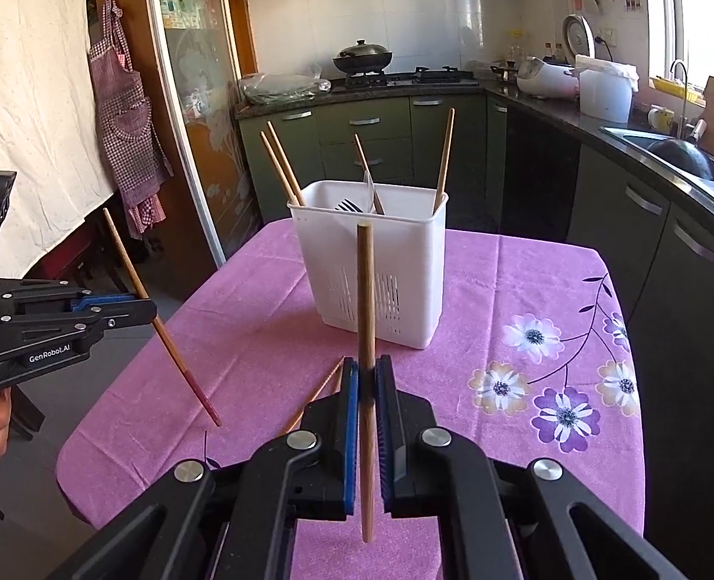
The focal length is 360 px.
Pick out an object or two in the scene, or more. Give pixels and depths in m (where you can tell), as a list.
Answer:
- apron (128,116): 1.017 m
- wok (362,56): 1.554 m
- white slotted utensil holder (373,273)
- pink flowered tablecloth (480,308): 0.413 m

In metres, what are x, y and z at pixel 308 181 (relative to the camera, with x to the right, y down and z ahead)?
(-0.260, -0.583, 1.855)

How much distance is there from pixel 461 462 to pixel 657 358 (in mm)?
845

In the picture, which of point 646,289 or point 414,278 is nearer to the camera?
point 414,278

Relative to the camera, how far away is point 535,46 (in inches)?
61.80

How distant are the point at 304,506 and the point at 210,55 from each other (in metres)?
1.835

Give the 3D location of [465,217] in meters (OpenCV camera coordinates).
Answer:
(0.626, -0.417, 1.971)

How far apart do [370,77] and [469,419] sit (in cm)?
192.5

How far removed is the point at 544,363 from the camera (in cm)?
33.3

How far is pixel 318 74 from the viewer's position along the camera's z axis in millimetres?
1717

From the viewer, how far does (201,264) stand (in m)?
1.505

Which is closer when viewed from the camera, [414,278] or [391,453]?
[391,453]

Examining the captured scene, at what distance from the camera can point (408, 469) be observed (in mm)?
75

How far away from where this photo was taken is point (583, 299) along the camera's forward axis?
1.296ft

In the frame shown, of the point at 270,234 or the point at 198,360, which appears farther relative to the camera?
the point at 270,234

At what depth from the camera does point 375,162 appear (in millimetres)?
1779

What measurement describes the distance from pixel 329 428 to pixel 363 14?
7.666ft

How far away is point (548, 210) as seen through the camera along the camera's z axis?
113.6 cm
